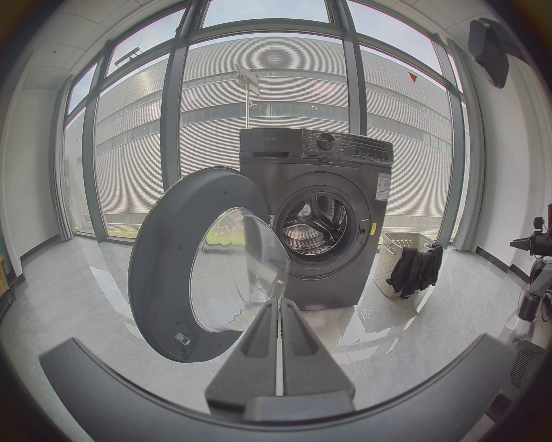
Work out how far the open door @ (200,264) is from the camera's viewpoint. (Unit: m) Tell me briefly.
0.215 meters, roughly.
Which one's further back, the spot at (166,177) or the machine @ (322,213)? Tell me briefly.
The spot at (166,177), it's more distant.
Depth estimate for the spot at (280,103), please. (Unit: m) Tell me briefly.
0.941 meters or so.
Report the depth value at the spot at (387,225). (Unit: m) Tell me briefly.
It's roughly 1.253 meters from the lens.
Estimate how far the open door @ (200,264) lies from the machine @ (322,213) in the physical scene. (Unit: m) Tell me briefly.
Roughly 0.592 meters in a straight line.
